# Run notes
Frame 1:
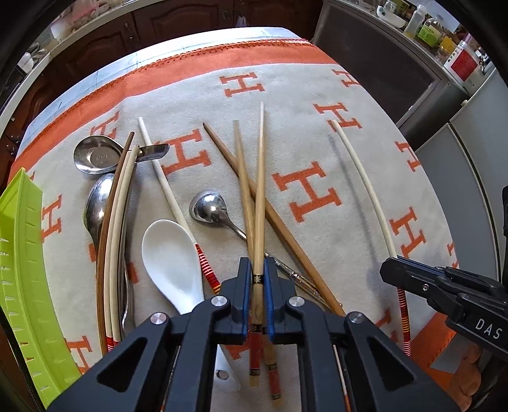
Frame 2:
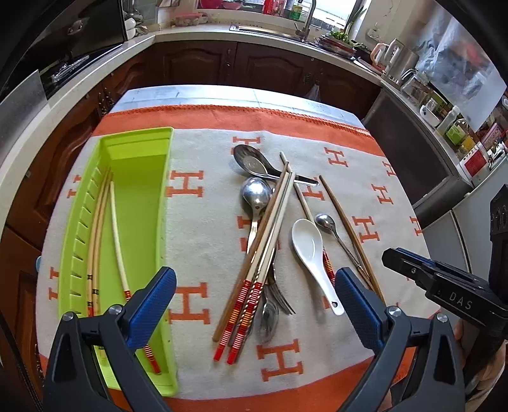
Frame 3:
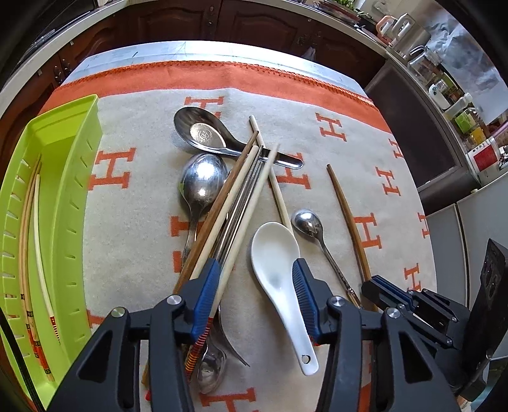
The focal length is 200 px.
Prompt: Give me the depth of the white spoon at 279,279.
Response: 14.7 cm

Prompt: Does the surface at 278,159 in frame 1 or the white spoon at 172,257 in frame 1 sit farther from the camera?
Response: the surface at 278,159 in frame 1

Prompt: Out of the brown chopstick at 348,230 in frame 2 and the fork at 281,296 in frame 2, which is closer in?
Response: the fork

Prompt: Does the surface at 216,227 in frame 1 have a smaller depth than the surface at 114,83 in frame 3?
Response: yes

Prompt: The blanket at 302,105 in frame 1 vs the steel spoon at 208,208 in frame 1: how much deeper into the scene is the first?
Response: 4.6 cm

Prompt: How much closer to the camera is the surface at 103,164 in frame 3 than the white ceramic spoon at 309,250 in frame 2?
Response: 8.4 cm

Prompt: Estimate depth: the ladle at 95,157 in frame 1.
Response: 14.2 cm

